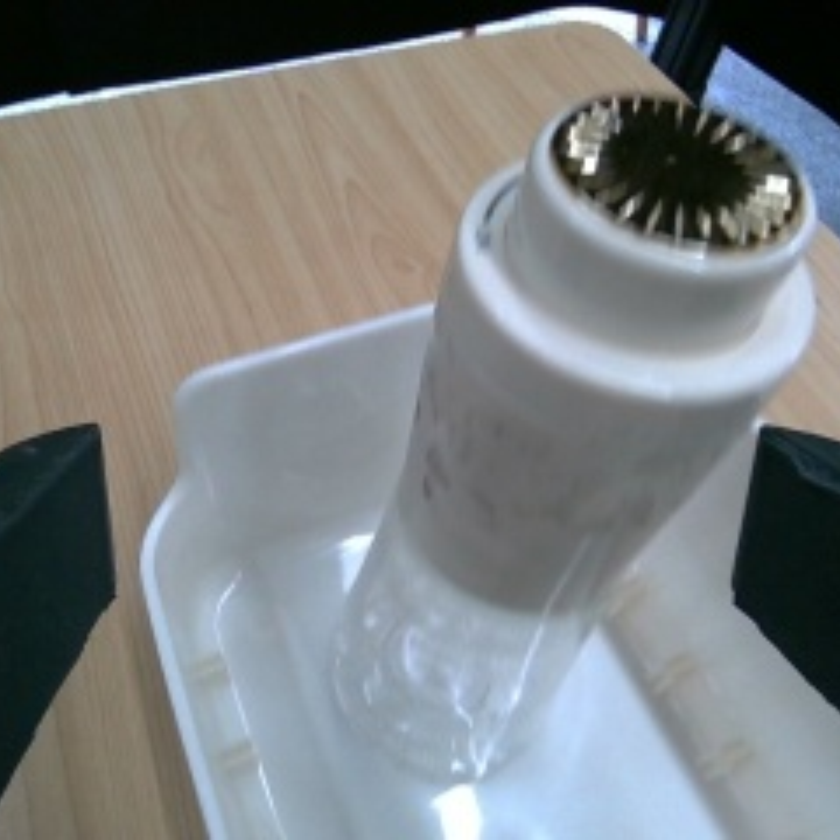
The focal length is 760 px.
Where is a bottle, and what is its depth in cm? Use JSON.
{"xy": [628, 306], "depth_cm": 8.1}
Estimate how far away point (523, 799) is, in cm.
20.9
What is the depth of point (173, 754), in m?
0.214
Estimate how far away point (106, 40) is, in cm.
105.5
